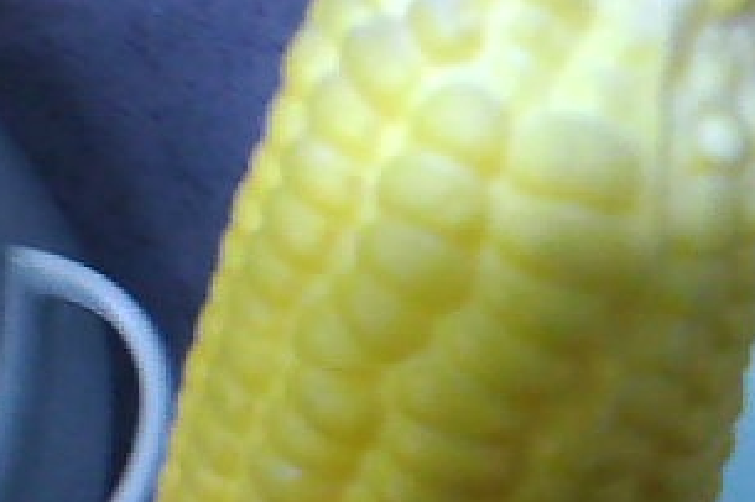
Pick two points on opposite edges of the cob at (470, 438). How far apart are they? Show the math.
Real size ≈ 4.2 cm
Edges: (187, 373), (713, 495)
Apparent size = sqrt((713 - 187)^2 + (495 - 373)^2) = 540 px
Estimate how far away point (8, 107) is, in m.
0.392
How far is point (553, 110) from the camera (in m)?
0.078
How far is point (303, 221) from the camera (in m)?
0.084
